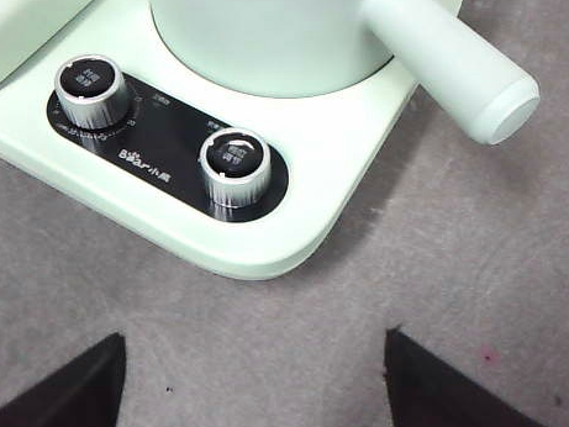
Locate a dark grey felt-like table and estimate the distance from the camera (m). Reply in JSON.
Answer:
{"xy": [36, 331], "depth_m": 0.283}

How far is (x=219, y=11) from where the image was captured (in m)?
0.259

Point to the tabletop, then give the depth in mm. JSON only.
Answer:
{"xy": [541, 294], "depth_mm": 313}

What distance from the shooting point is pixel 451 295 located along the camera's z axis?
309 millimetres

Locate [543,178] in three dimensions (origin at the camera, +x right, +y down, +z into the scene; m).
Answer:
(0.158, -0.022, 0.352)

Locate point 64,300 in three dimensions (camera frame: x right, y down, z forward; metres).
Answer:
(-0.117, 0.047, 0.292)

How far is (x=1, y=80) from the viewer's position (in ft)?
0.947

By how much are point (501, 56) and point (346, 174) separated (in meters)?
0.086

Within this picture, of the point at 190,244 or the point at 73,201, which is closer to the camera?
the point at 190,244

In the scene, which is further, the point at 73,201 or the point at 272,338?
the point at 73,201

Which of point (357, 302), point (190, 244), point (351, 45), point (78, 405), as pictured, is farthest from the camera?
point (357, 302)

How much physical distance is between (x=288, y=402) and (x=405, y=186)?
0.485ft

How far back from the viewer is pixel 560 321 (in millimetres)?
305

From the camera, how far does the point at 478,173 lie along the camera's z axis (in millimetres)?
351

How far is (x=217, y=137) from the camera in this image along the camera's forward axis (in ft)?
0.854

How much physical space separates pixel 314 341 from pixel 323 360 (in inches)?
0.44

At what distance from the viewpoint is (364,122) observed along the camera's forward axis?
29.5 centimetres

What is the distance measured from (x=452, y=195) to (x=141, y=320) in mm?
196

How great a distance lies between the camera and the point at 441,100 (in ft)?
0.796
